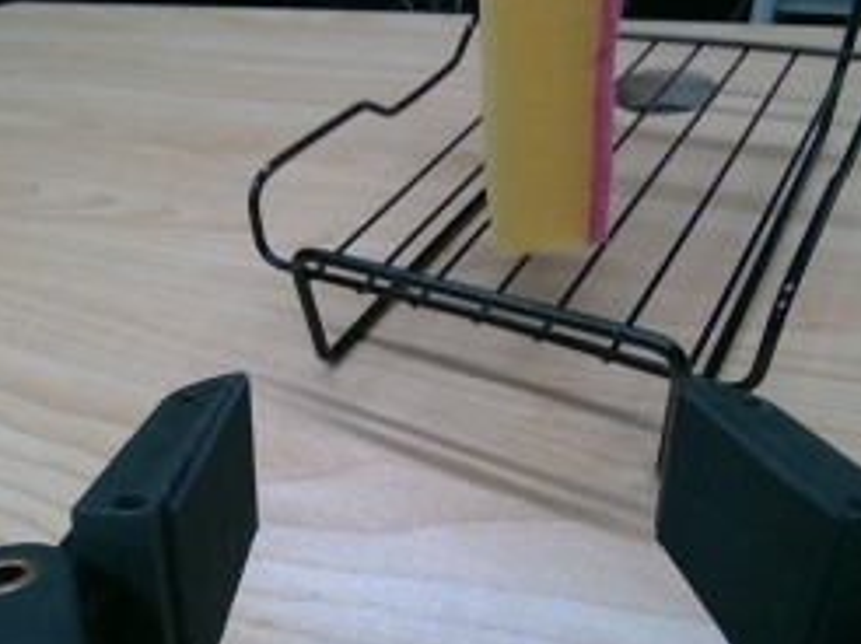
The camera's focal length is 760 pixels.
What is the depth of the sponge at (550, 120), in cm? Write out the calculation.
Real size ≈ 3.0 cm
Edges: (484, 120), (610, 120)
Apparent size = 610 − 484 = 126 px
Depth = focal length × real size / apparent size = 760 × 3.0 / 126 = 18.1 cm
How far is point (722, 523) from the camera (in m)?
0.087
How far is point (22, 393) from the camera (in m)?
0.254
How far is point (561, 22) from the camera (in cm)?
16.6
